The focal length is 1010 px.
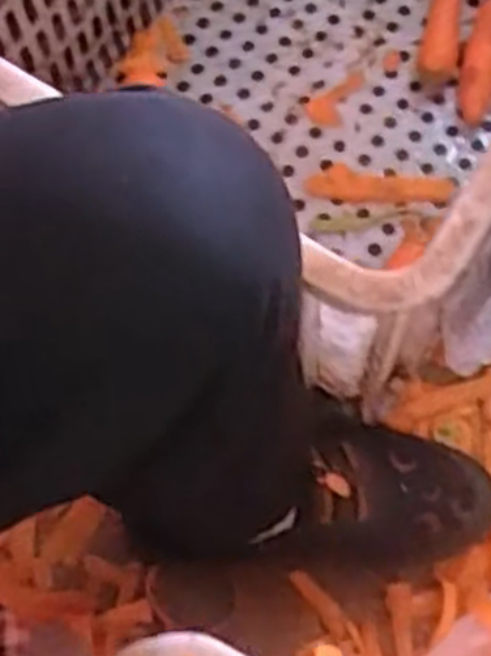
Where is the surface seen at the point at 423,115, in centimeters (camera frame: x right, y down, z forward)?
(13.7, -16.3, 76.0)

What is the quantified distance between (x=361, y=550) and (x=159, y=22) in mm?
421

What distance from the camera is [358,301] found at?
46.3 cm

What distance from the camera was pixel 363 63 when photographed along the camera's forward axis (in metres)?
0.779

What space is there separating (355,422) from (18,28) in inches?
13.49

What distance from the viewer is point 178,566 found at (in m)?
0.680

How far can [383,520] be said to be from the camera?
25.77 inches

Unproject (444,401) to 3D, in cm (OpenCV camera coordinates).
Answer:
(14.0, 5.1, 70.9)

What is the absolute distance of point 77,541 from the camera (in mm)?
711

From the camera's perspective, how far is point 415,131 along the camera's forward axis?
75.9 centimetres

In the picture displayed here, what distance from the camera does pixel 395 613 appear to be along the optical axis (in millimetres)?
670

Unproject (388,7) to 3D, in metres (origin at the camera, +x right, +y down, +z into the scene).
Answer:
(0.115, -0.259, 0.789)

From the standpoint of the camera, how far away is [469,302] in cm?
71.5

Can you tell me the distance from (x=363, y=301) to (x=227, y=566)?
0.911 feet

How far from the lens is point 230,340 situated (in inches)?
12.86
